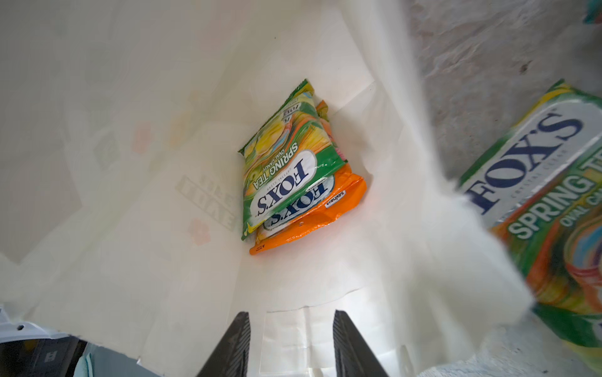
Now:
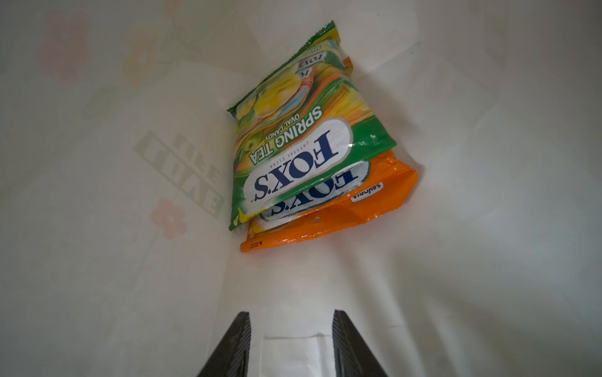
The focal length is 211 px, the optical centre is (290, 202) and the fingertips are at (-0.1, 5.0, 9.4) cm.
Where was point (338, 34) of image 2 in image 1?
[312, 86]
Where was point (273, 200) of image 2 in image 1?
[269, 213]
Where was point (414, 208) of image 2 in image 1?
[367, 205]
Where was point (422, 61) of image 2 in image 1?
[376, 95]
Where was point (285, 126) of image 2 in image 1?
[275, 159]
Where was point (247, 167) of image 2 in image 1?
[252, 192]
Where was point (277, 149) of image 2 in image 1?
[271, 176]
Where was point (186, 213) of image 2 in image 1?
[209, 228]
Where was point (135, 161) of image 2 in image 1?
[175, 196]
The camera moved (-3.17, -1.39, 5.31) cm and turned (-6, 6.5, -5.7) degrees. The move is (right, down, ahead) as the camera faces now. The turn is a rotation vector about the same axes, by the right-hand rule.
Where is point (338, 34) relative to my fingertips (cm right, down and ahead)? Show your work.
Match in image 1: (312, 86)
Lens distortion: small
Without the rotation = (312, 86) rotated by (6, -6.5, 5.7) degrees = (302, 58)
Parallax in x = 302 - 338 = -36 px
Pixels from centre = 302 - 290 = 12 px
Depth = (focal length * move right - pixels from centre * move ahead) / parallax = (211 * (-3.17) - 12 * 5.31) / (-36) = (-668.87 - 63.72) / (-36) = -732.59 / (-36) = 20.3 cm
Right of the camera: about 4.7 cm
Down from the camera: about -15.2 cm
Offset = (right, down, depth) - fingertips = (4.7, -15.2, 20.3) - (-0.1, 5.0, 9.4) = (4.8, -20.2, 10.9) cm
Would the fingertips close on that exact spot? no
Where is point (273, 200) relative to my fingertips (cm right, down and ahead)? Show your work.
Match in image 1: (269, 213)
Lens distortion: small
Without the rotation = (269, 213) rotated by (6, -6.5, 5.7) degrees = (245, 188)
Parallax in x = 245 - 273 = -28 px
Pixels from centre = 245 - 290 = -45 px
Depth = (focal length * move right - pixels from centre * move ahead) / parallax = (211 * (-3.17) - (-45) * 5.31) / (-28) = (-668.87 - (-238.95)) / (-28) = -429.92 / (-28) = 15.4 cm
Right of the camera = (x - centre x) * depth / focal length = (273 - 290) * 15.4 / 211 = -1.2 cm
Down from the camera = (y - centre y) * depth / focal length = (200 - 202) * 15.4 / 211 = -0.1 cm
Offset = (right, down, depth) - fingertips = (-1.2, -0.1, 15.4) - (-0.1, 5.0, 9.4) = (-1.1, -5.1, 6.0) cm
Would the fingertips close on that exact spot? no
